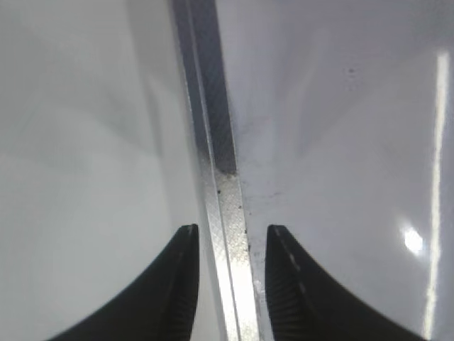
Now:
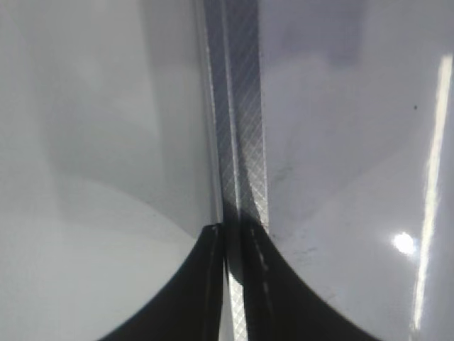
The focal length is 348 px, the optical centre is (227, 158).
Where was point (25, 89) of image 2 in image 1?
[42, 63]
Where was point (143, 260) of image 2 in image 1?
[137, 204]
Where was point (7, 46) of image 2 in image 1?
[28, 31]
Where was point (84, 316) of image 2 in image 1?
[91, 252]
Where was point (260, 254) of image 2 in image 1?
on the gripper
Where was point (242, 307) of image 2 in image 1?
[218, 240]
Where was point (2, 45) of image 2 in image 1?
[25, 30]
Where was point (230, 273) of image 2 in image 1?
[206, 210]
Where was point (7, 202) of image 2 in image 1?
[28, 154]
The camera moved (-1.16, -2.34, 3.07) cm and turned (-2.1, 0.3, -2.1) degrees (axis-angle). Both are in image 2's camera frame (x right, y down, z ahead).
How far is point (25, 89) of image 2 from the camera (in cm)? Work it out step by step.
Match in image 1: (42, 63)
Lens distortion: small
Corrected for the turn = (42, 63) rotated by (2.1, -0.3, 2.1) degrees = (41, 42)
Shift in y = 42 − 89 = -47 px
Pixels from centre = 42 − 158 = -116 px
Depth = (focal length × move down − pixels from centre × move ahead) ÷ shift = (348 × (-2.34) − (-116) × 3.07) ÷ (-47) = (-814.32 − (-356.12)) ÷ (-47) = -458.2 ÷ (-47) = 9.7 cm
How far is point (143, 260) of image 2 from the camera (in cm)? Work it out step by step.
Match in image 1: (137, 204)
Lens distortion: small
Corrected for the turn = (137, 204) rotated by (2.1, -0.3, 2.1) degrees = (134, 188)
Shift in y = 188 − 260 = -72 px
Pixels from centre = 188 − 158 = 30 px
Depth = (focal length × move down − pixels from centre × move ahead) ÷ shift = (348 × (-2.34) − 30 × 3.07) ÷ (-72) = (-814.32 − 92.1) ÷ (-72) = -906.42 ÷ (-72) = 12.6 cm
